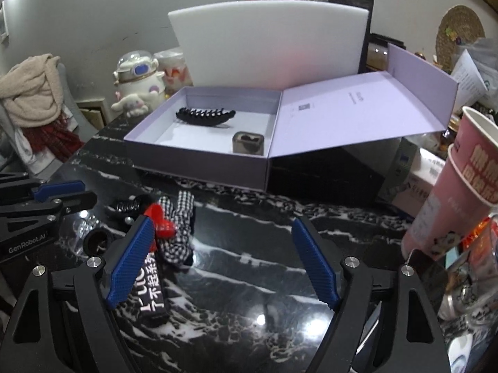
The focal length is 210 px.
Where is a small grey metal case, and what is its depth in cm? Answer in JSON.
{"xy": [245, 142], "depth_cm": 29.2}
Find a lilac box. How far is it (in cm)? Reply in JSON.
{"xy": [303, 106], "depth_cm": 30.1}
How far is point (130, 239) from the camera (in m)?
0.09
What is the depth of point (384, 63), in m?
0.37
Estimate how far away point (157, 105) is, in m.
0.39
